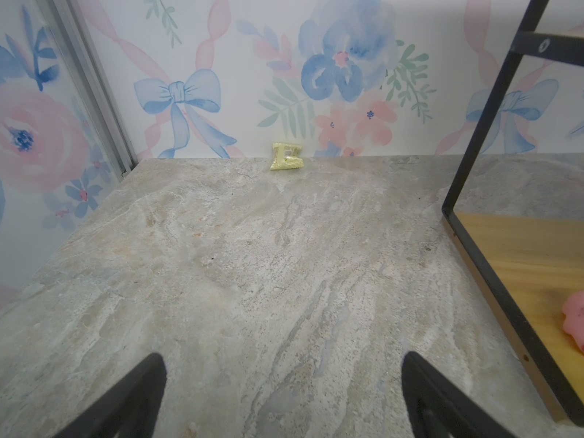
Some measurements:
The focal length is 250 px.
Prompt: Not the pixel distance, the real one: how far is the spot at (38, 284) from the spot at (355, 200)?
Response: roughly 36.9 cm

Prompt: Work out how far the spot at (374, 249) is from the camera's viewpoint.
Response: roughly 27.5 cm

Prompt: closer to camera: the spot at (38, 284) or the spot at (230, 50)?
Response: the spot at (38, 284)

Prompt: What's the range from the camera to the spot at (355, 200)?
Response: roughly 34.7 cm

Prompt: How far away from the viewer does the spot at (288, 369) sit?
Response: roughly 18.0 cm

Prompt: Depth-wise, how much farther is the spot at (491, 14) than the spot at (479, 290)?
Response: roughly 14.2 cm

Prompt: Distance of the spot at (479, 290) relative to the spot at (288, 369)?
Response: roughly 19.1 cm

